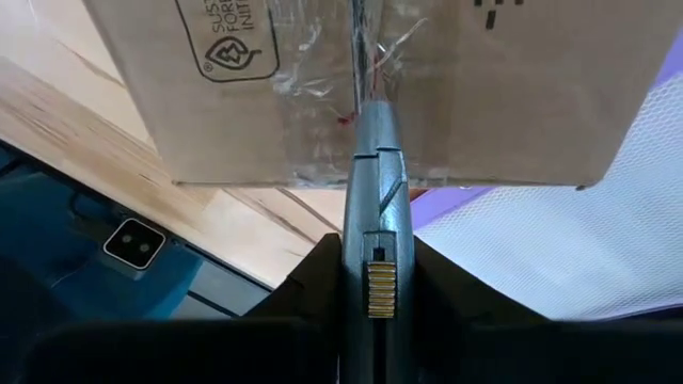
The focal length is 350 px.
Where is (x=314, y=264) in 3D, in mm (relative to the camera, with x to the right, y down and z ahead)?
(-6, 17, 81)

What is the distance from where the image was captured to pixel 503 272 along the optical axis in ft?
1.076

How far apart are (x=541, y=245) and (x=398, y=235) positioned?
0.908ft

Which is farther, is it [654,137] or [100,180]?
[100,180]

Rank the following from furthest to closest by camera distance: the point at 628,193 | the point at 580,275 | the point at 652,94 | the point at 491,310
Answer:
the point at 580,275 → the point at 628,193 → the point at 652,94 → the point at 491,310

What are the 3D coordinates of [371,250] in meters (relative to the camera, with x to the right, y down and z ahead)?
(0.007, 0.013, 0.076)

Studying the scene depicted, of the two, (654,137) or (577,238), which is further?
(577,238)

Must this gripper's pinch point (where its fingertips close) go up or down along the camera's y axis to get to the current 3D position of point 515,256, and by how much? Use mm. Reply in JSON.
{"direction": "down", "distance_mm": 41}

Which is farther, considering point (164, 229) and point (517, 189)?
point (164, 229)

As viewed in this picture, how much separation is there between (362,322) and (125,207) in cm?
35.5

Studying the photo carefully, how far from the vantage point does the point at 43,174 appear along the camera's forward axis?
34.0 centimetres

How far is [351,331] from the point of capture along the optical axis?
0.074 m

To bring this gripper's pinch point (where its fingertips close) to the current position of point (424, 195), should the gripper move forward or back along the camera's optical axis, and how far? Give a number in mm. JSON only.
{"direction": "forward", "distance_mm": 177}

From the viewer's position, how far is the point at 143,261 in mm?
335

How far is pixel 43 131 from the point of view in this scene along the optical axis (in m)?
0.306

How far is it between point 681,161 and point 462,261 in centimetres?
17.3

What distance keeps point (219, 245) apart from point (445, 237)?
0.763ft

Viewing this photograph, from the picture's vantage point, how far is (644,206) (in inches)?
10.17

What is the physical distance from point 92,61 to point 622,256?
0.453 metres

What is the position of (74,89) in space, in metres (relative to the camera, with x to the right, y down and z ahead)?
(-0.212, -0.082, 0.272)

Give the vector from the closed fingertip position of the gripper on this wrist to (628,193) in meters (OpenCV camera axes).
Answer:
(0.203, -0.017, 0.144)

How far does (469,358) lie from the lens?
2.24 inches

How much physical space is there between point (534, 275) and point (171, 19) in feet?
1.135

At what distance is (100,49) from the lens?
24.8 centimetres

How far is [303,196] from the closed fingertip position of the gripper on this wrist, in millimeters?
203

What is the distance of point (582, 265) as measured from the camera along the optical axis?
30.5 cm

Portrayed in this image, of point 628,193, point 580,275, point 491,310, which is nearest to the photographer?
point 491,310
